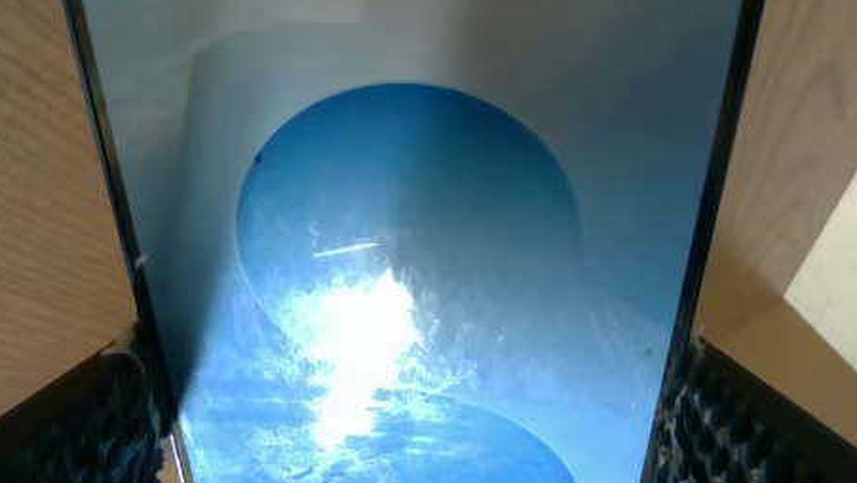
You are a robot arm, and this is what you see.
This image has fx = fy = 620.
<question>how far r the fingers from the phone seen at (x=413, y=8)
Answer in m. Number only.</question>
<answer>0.057</answer>
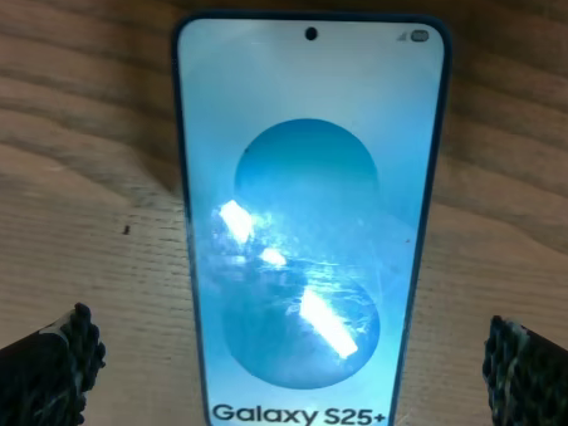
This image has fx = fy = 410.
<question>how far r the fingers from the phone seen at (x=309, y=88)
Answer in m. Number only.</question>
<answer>0.066</answer>
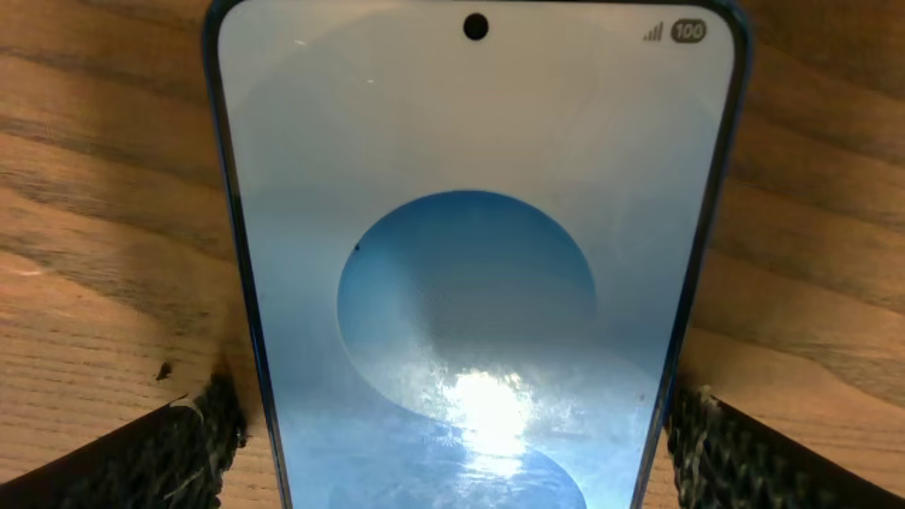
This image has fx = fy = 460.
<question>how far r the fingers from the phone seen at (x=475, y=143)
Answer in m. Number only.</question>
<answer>0.058</answer>
